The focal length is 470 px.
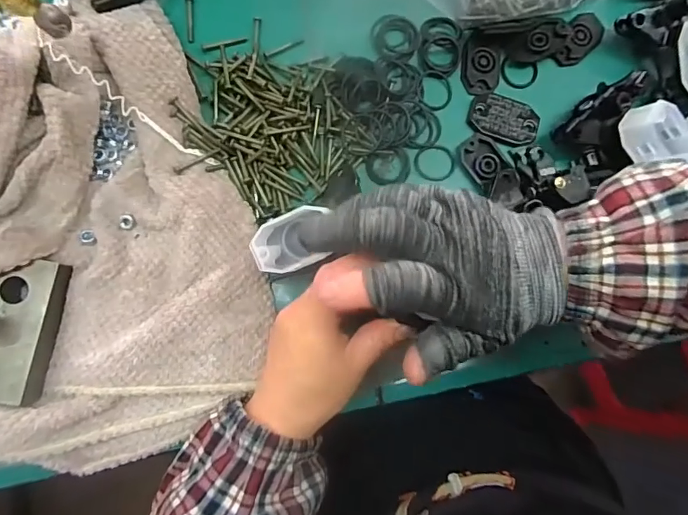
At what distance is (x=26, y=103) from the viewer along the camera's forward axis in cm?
30.1

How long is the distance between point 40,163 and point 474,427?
1.631 feet

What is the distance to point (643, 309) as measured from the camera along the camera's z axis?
232 mm

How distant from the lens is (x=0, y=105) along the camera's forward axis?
0.290 metres

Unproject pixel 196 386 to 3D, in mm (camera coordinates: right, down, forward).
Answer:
(-101, 88, 321)

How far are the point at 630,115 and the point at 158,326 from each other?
0.363 meters

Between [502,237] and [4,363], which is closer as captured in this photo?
[502,237]

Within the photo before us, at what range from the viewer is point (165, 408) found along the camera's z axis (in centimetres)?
32.1

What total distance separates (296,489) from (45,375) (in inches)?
7.25

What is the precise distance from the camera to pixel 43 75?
0.306 meters

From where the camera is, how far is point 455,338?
0.243 metres

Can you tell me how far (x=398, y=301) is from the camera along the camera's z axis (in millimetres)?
218

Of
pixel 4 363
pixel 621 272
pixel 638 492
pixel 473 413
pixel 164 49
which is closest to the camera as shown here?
pixel 621 272

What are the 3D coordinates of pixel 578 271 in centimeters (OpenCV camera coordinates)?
(11.9, 0.7, 23.8)

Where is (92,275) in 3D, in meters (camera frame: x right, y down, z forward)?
(-0.171, 0.012, 0.319)

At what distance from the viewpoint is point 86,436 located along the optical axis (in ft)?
1.022

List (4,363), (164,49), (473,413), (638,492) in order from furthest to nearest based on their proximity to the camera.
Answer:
(638,492) → (473,413) → (164,49) → (4,363)

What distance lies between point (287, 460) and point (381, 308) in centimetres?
12.7

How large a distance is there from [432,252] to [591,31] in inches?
11.49

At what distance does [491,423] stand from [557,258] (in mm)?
356

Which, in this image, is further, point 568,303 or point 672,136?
point 672,136

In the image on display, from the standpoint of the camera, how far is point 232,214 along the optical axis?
0.331 m
